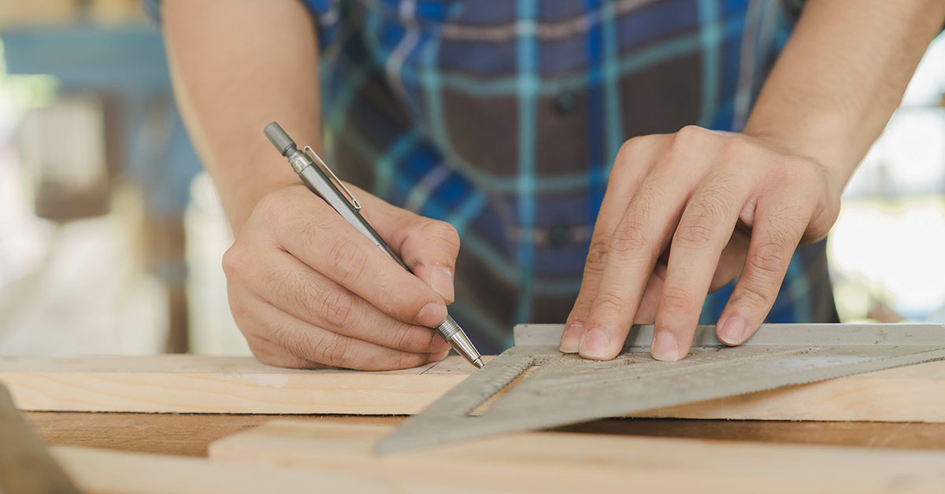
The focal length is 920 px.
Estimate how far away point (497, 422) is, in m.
0.282
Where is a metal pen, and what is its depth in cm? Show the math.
Location: (353, 216)
Opposite edges: (270, 123), (480, 367)
Apparent size = √((480 − 270)² + (367 − 123)²) = 322 px
Physical size ≈ 13.6 cm
Depth = focal length × physical size ÷ apparent size = 920 × 13.6 ÷ 322 = 38.9 cm
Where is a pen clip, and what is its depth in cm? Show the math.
Location: (331, 175)
Opposite edges: (305, 146), (360, 210)
Apparent size = √((360 − 305)² + (210 − 146)²) = 84 px
Physical size ≈ 3.6 cm
Depth = focal length × physical size ÷ apparent size = 920 × 3.6 ÷ 84 = 39.4 cm
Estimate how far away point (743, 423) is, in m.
0.338
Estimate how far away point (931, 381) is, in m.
0.328
